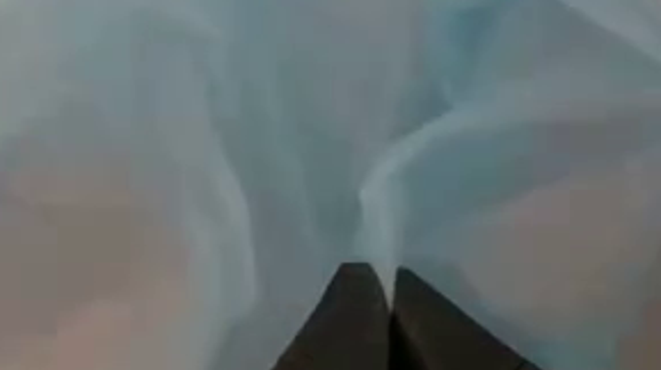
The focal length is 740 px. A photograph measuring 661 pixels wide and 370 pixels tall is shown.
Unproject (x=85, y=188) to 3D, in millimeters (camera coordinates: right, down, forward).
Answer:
(-66, 1, 197)

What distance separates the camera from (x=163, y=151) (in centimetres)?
19.3

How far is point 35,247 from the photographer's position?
19.5 centimetres

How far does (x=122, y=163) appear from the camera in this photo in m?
0.195

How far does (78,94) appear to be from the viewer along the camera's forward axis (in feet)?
0.656

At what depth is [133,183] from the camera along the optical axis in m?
0.194

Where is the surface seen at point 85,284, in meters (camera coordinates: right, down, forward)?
(-0.064, 0.026, 0.192)

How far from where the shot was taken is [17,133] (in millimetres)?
200

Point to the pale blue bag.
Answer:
[387,218]

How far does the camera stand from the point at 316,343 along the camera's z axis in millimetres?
76

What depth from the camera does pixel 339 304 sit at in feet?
0.287
